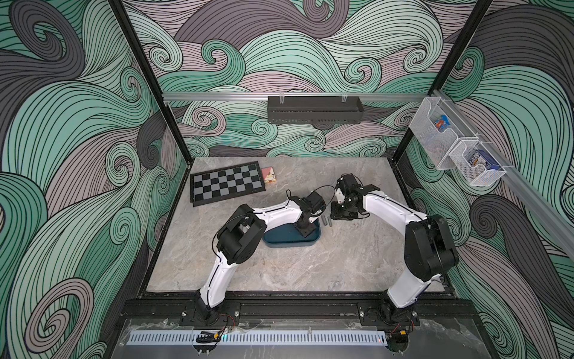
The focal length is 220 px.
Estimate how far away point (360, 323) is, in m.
0.726
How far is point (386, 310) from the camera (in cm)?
65.0
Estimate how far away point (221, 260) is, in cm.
57.0
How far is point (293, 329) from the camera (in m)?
0.723
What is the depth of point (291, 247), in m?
0.894
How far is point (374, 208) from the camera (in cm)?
62.5
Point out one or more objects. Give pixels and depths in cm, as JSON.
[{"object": "white slotted cable duct", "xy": [349, 337], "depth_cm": 70.9}]
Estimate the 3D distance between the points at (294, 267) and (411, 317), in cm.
42.8
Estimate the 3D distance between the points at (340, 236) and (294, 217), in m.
0.364
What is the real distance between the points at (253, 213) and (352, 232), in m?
0.563
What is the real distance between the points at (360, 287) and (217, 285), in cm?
52.7
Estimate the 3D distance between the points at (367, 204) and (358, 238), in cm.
34.8
